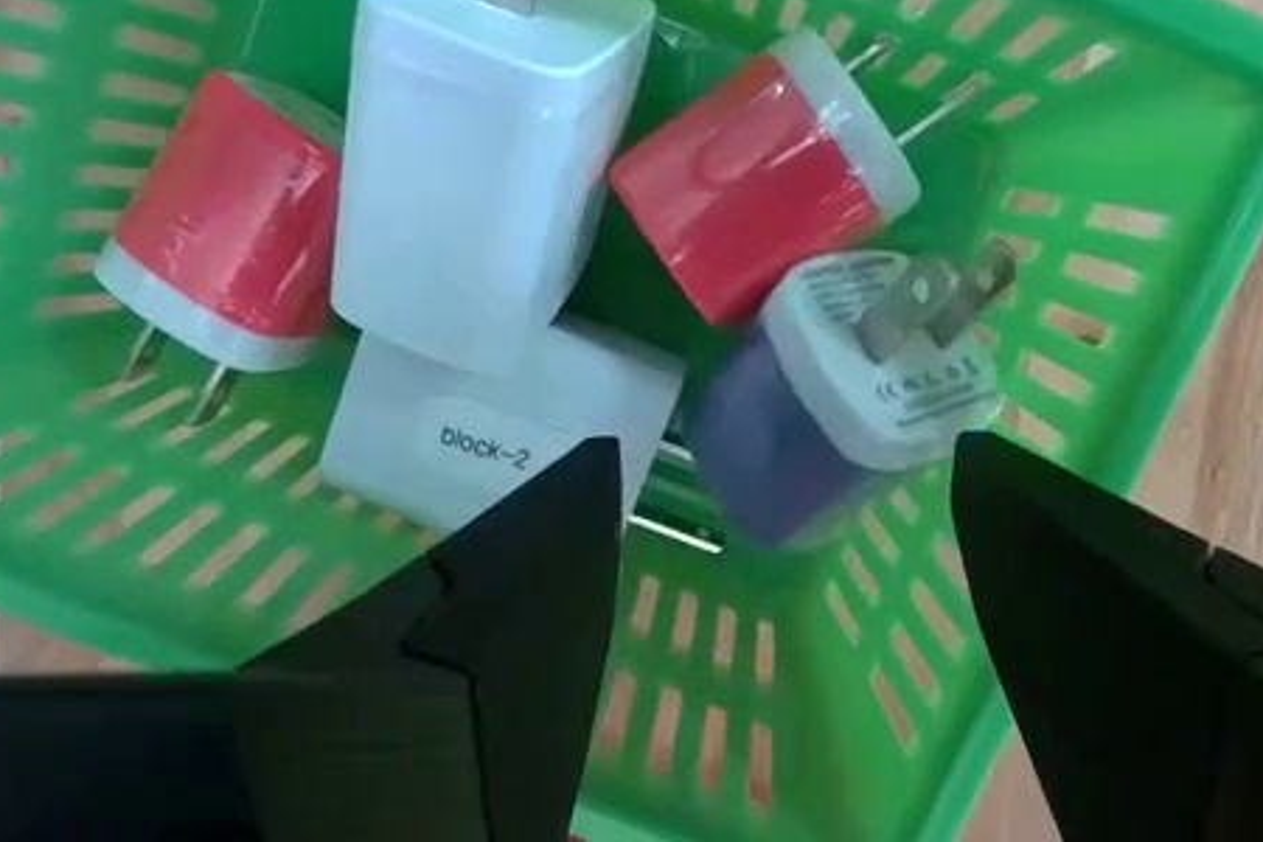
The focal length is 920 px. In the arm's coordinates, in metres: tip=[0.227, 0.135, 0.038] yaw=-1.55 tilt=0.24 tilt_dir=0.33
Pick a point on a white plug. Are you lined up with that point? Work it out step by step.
White plug: pixel (495, 119)
Going straight down, the gripper lands at: (813, 464)
Error right in the image ≈ -0.037 m
Error up in the image ≈ 0.043 m
Image right, in the arm's axes = (cos(yaw), sin(yaw)) = (cos(-1.55), sin(-1.55)) = (0.021, -1.000)
Image up, in the arm's axes = (-sin(yaw), cos(yaw)) = (1.000, 0.021)
Move = error right × image right + error up × image up = -0.037 × (0.021, -1.000) + 0.043 × (1.000, 0.021) = (0.042, 0.038) m
New position = tip + move = (0.227, 0.135) + (0.042, 0.038) = (0.269, 0.173) m
Distance to move = √(0.042² + 0.038²) = 0.057 m
Lined up (within 0.02 m)? 0.057 ≥ 0.02, so no
